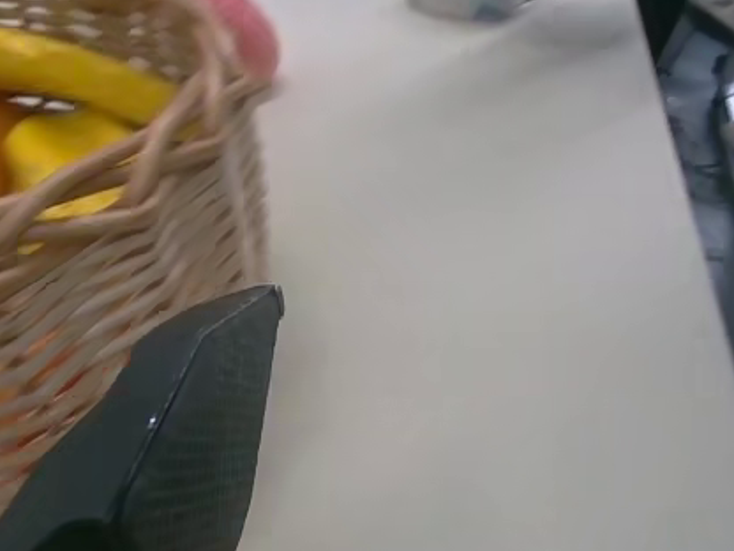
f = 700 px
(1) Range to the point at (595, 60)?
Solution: 45.6 cm
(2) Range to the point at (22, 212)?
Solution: 13.1 cm
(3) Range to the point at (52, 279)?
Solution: 14.5 cm
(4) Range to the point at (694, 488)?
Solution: 21.4 cm
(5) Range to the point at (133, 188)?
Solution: 14.9 cm
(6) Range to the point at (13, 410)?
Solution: 15.5 cm
